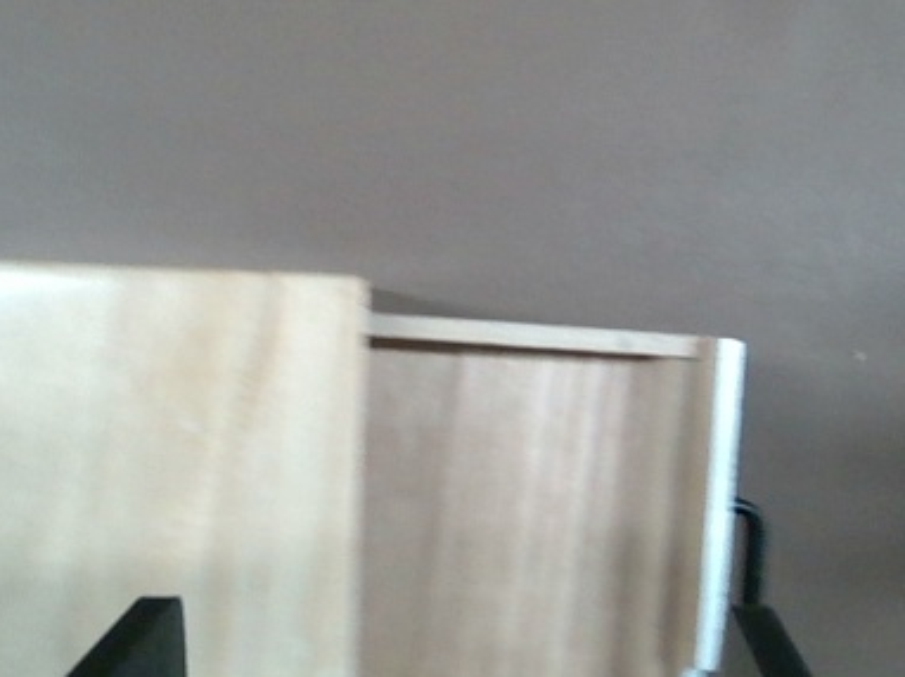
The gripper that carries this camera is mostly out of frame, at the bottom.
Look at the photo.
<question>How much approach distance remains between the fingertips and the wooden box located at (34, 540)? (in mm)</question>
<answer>Approximately 157 mm</answer>
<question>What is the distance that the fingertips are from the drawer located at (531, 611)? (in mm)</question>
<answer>Approximately 302 mm</answer>
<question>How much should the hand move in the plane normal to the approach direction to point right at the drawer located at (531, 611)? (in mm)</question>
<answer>Right: 18 mm, down: 111 mm</answer>
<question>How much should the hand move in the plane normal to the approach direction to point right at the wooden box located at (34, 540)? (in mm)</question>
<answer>Left: 161 mm, down: 34 mm</answer>
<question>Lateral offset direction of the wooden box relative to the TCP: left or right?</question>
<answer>Left</answer>
